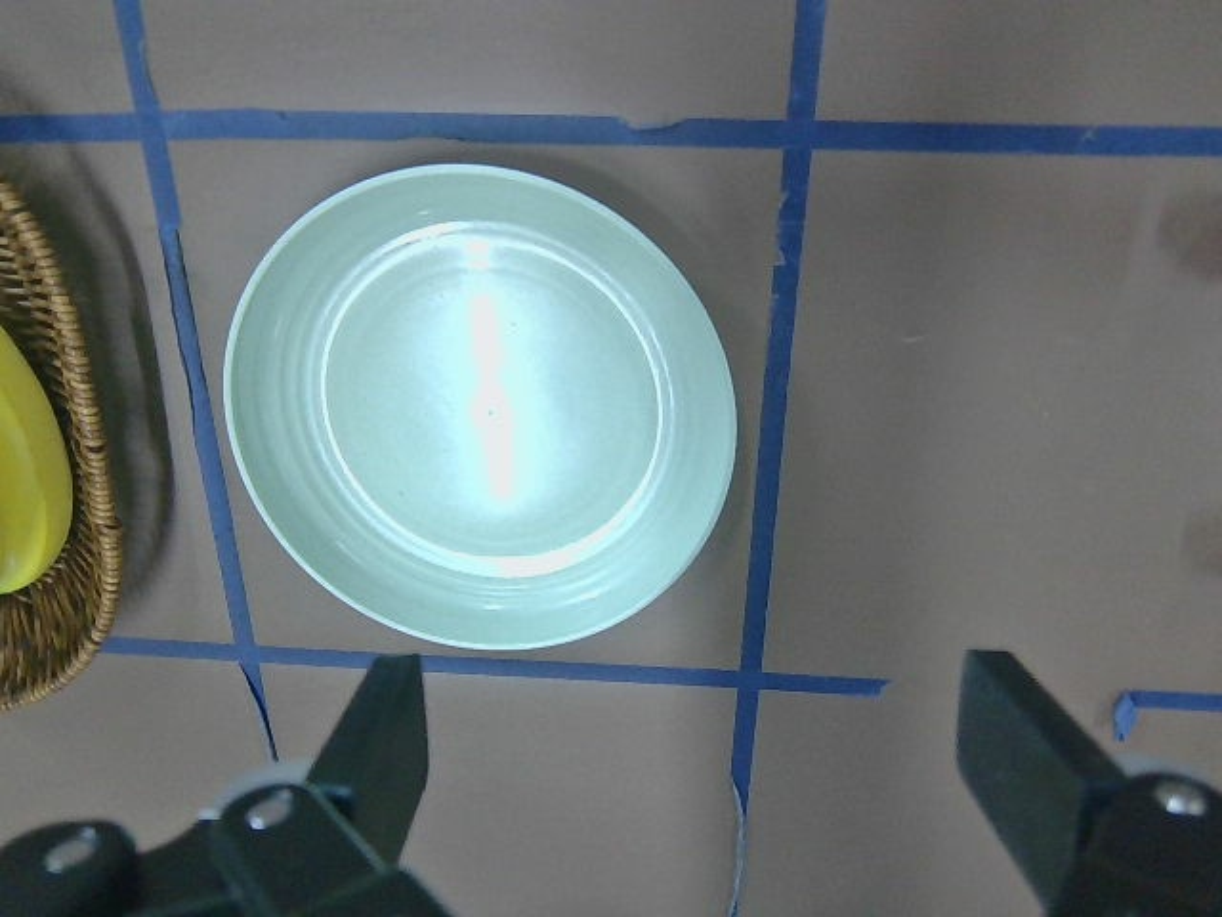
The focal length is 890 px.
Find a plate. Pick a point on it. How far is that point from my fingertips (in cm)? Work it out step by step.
Where the fingertips would meet: pixel (689, 672), depth ≈ 15.9 cm
Plate: pixel (482, 392), depth ≈ 35.6 cm
Forward = object depth - fingertip depth = 35.6 - 15.9 = 19.7 cm
Right of the fingertips ≈ -6.9 cm
Down from the fingertips ≈ -6.4 cm
Straight-line distance = sqrt(forward^2 + right^2 + down^2) = sqrt(19.7^2 + (-6.9)^2 + (-6.4)^2) = 21.8 cm
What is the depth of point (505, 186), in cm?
30.8
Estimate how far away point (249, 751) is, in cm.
44.9
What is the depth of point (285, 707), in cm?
43.6
